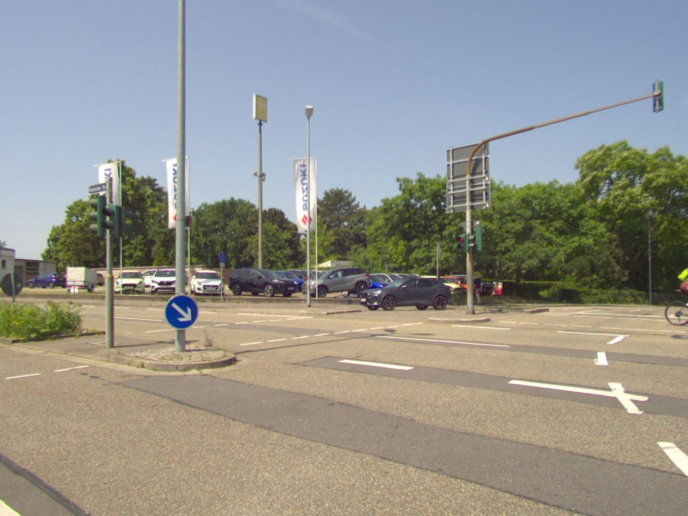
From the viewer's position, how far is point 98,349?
390 inches

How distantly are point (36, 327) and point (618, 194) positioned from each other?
5320cm

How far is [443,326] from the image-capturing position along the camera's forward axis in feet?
49.7

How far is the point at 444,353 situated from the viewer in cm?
951

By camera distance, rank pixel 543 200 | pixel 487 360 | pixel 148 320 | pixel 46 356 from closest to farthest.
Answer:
pixel 487 360, pixel 46 356, pixel 148 320, pixel 543 200

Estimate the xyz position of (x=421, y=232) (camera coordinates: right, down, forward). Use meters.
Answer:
(4.75, -1.53, 32.23)

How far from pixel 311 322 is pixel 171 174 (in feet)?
53.8

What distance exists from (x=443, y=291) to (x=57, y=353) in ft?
57.9

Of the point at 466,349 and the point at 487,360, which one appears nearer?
the point at 487,360

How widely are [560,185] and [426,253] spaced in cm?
1651

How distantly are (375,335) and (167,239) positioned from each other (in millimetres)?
49024

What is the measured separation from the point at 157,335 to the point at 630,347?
1080 centimetres

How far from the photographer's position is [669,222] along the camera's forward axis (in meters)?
59.2

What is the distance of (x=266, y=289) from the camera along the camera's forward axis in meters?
29.7

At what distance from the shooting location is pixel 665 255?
56.8m

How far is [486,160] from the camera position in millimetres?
19053

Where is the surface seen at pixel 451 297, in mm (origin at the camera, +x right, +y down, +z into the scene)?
(4973, 1817, 24286)

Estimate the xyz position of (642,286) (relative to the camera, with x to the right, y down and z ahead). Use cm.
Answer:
(3097, 295, 5538)

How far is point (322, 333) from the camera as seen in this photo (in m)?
13.0

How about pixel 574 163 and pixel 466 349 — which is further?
pixel 574 163

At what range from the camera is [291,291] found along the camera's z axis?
98.3 feet

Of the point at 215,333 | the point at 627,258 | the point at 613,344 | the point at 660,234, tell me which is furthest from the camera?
the point at 660,234
